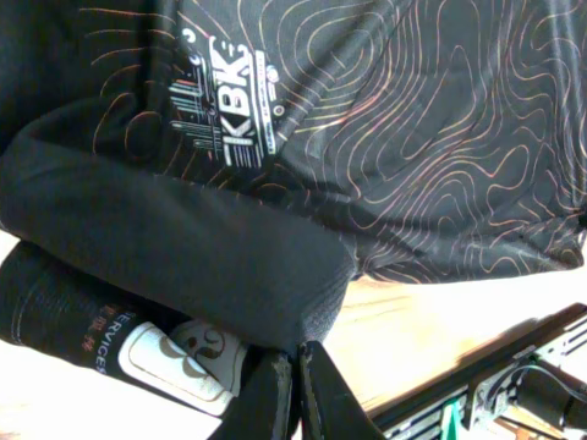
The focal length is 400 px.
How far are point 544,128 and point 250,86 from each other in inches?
13.98

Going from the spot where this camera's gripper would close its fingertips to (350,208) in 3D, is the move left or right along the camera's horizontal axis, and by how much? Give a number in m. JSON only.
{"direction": "right", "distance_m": 0.043}

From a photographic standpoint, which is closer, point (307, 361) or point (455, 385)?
point (307, 361)

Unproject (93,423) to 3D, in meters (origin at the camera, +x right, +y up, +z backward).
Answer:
(-0.122, -0.124, -0.241)

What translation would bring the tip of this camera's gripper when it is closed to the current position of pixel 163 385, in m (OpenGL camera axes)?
(-0.042, -0.020, -0.033)

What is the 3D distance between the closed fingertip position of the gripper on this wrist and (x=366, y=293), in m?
0.255

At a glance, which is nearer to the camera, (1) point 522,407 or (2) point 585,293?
(1) point 522,407

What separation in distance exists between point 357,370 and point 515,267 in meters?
0.235

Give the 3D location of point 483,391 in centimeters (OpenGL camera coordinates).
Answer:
(21.2, -19.1, -43.6)

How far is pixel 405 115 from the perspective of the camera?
1.016ft

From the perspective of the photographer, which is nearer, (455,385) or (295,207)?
(295,207)

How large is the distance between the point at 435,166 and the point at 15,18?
301 millimetres

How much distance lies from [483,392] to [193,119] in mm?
426

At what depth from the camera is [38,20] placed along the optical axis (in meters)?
0.171

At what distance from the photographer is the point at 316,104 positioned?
0.259 meters

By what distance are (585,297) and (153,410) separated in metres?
0.638

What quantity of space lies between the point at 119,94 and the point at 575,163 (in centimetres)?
51.4

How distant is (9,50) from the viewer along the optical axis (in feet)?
0.543

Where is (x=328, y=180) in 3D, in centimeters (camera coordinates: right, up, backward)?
(2.5, 2.8, -28.5)

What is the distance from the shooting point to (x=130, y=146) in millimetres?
198

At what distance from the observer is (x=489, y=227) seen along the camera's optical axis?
1.343 feet

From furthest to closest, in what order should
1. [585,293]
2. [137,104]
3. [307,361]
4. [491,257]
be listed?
1. [585,293]
2. [491,257]
3. [137,104]
4. [307,361]

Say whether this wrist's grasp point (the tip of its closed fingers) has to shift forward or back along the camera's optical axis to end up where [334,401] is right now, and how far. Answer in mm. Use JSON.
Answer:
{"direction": "back", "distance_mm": 32}

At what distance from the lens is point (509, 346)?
496 mm

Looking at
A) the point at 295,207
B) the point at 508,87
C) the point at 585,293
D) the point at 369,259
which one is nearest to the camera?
the point at 295,207

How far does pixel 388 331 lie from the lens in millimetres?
369

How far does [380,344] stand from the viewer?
1.205 ft
